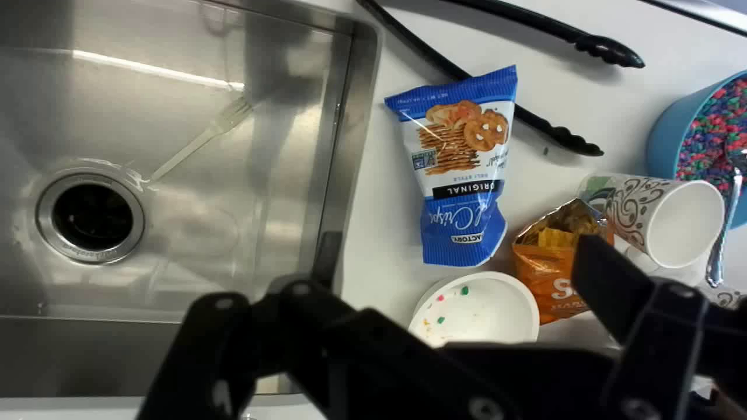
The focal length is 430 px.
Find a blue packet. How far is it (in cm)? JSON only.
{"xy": [455, 115], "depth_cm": 38.2}
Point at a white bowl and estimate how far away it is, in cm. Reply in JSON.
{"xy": [475, 308], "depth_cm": 49.9}
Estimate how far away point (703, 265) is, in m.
0.514
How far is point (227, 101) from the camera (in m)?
0.547
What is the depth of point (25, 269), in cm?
55.2
